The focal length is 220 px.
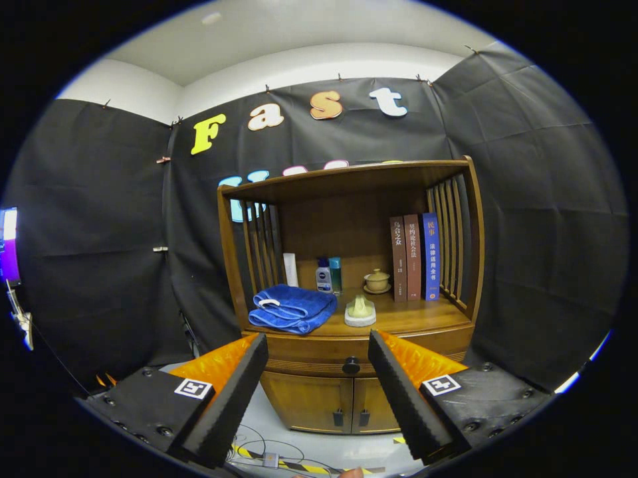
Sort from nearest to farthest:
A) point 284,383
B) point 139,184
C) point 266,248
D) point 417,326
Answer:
point 417,326, point 284,383, point 266,248, point 139,184

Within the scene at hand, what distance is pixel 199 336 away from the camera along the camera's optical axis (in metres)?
1.184

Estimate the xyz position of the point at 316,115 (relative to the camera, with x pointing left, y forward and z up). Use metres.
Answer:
(0.012, 1.106, 0.845)

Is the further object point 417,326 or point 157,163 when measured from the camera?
point 157,163

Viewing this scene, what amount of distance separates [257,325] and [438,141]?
1329mm

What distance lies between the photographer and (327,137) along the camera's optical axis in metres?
1.093

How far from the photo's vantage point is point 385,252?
0.722m

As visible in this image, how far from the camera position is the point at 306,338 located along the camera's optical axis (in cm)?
42.6

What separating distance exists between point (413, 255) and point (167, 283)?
138.4 centimetres

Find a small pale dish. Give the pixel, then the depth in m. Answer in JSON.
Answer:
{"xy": [360, 311], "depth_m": 0.459}

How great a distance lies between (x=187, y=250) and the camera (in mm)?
1182

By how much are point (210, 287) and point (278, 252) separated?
75.9 cm

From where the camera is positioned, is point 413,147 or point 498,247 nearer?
point 498,247

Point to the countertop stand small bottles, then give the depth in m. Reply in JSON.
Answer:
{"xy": [325, 276], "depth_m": 0.720}

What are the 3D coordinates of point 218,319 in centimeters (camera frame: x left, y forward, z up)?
(65.7, 122.1, -59.7)

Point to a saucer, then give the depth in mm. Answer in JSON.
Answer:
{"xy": [377, 281], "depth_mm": 638}

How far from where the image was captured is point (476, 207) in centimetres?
35.1

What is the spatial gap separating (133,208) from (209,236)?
1.825 feet

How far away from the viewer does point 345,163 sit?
3.521ft

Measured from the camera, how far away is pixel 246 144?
115.5 cm

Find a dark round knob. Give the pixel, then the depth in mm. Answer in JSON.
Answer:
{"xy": [350, 365], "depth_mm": 385}

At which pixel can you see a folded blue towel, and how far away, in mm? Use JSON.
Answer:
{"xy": [294, 307], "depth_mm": 483}
